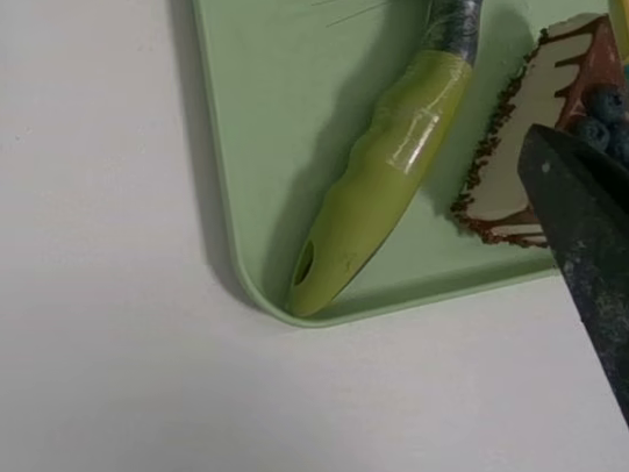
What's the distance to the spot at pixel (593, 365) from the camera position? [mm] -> 373 mm
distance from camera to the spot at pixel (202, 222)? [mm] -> 289 mm
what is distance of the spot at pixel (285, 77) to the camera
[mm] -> 300 mm
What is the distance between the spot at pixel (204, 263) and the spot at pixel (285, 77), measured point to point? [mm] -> 81 mm
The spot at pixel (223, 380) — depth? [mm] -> 294 mm
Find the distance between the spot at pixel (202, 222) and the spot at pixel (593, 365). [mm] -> 197 mm
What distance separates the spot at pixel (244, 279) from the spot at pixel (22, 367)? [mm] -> 87 mm
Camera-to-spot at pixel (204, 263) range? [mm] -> 289 mm
